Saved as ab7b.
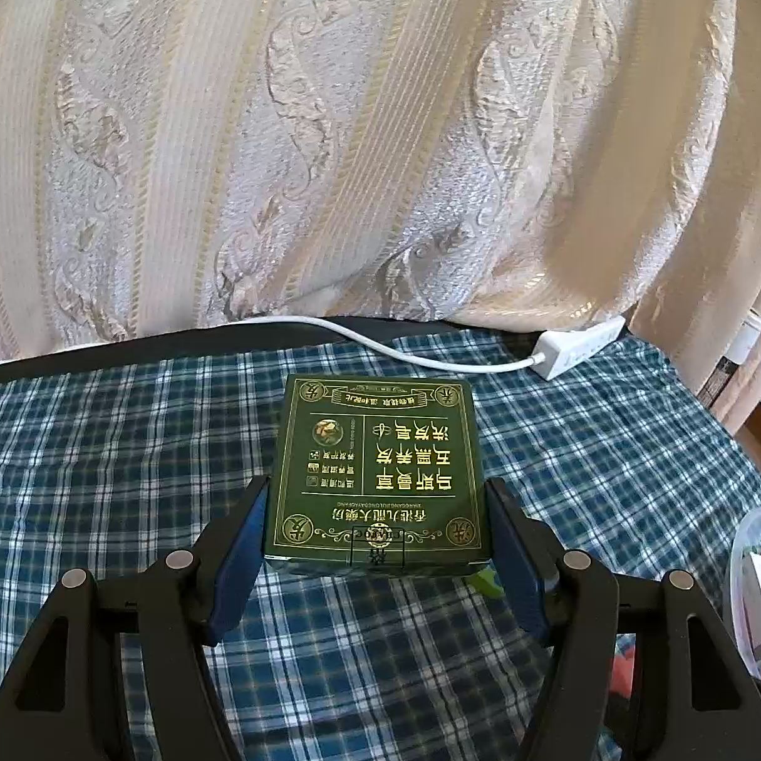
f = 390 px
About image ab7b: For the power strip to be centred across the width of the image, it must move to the left.
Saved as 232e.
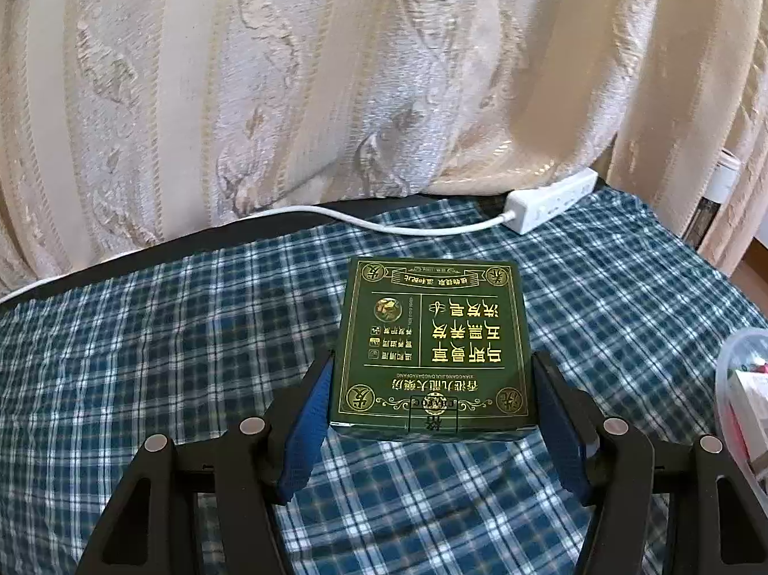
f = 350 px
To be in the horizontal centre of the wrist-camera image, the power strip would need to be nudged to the left.
